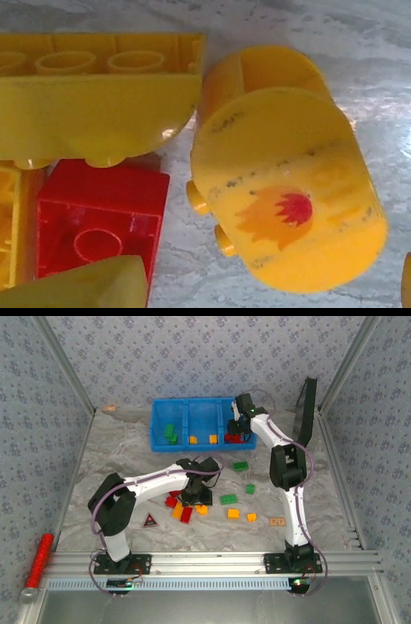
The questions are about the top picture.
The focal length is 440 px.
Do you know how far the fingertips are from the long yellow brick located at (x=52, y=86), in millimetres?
60 millimetres from the fingertips.
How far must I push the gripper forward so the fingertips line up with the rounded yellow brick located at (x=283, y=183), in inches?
0.6 inches more.
